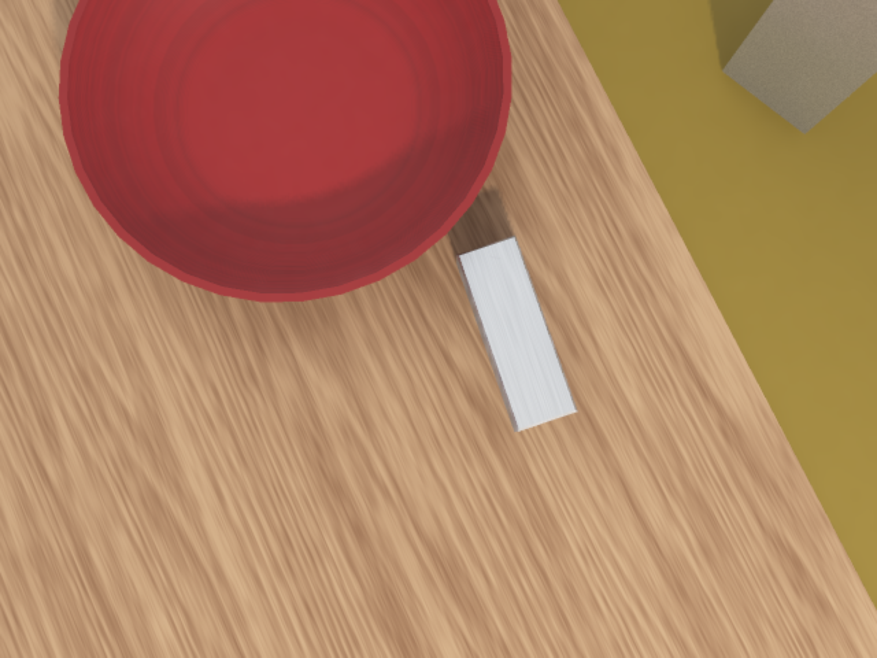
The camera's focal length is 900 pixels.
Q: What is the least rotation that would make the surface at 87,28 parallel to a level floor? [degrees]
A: 59
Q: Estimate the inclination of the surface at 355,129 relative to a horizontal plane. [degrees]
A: 0
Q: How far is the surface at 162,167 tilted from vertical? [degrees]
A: 55
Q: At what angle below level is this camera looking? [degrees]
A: 83
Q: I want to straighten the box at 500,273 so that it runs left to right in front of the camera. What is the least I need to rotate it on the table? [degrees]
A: 71
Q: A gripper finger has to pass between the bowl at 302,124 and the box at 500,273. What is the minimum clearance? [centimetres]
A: 1.3
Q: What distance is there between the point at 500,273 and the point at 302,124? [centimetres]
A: 9.6
